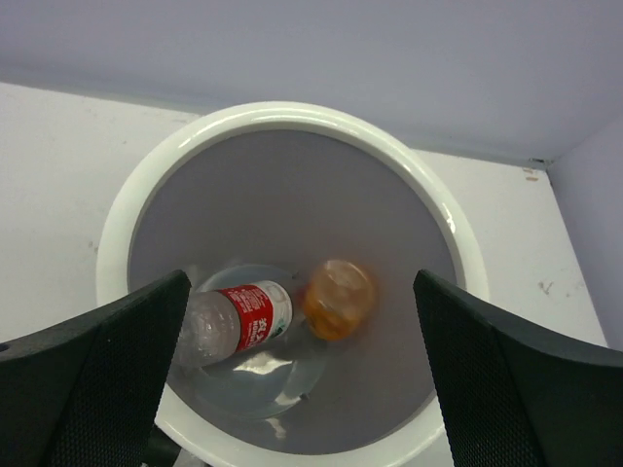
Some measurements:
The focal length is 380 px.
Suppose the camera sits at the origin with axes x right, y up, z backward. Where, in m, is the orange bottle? (0.020, -0.062, -0.380)
